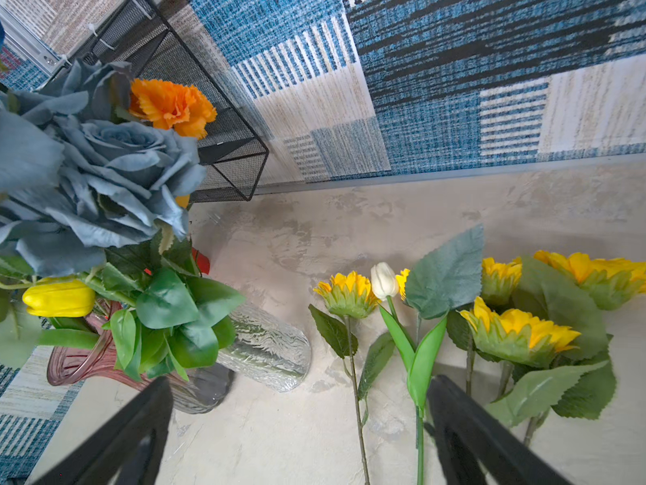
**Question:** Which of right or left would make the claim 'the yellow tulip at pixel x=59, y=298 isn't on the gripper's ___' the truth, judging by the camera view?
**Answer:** right

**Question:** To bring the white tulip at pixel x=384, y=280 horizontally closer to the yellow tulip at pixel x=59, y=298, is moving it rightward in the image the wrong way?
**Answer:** yes

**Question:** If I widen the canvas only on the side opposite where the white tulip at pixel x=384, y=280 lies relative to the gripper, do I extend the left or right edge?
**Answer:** left

